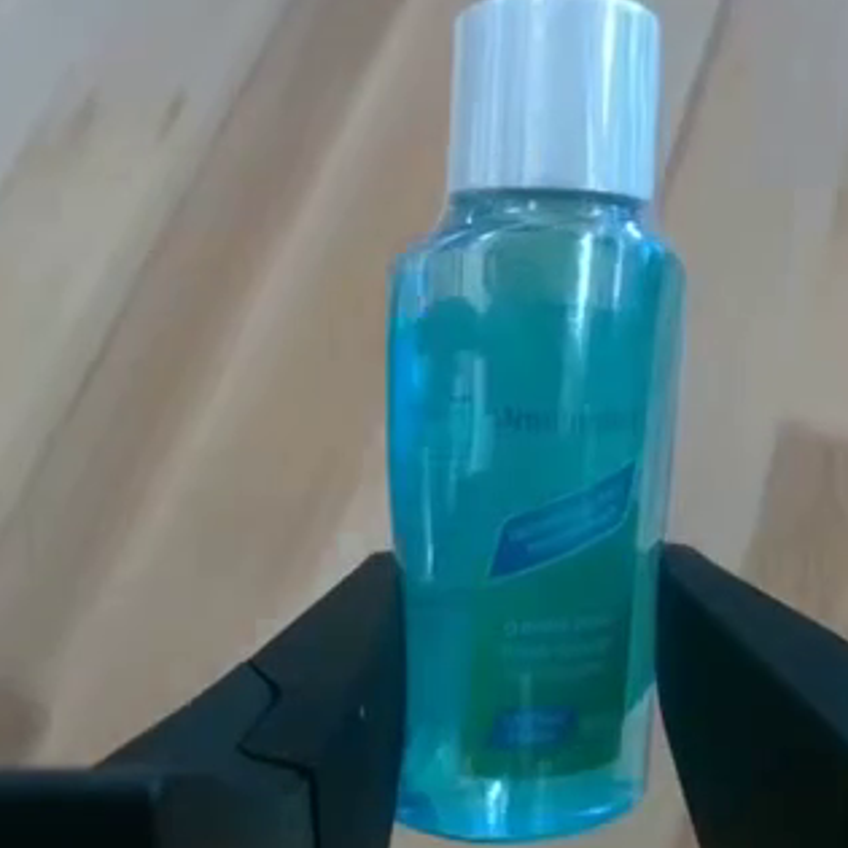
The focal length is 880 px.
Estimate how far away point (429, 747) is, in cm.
9.3
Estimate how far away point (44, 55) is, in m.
0.261
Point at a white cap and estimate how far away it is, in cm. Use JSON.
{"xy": [553, 98], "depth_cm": 8.8}
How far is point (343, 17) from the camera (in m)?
0.257
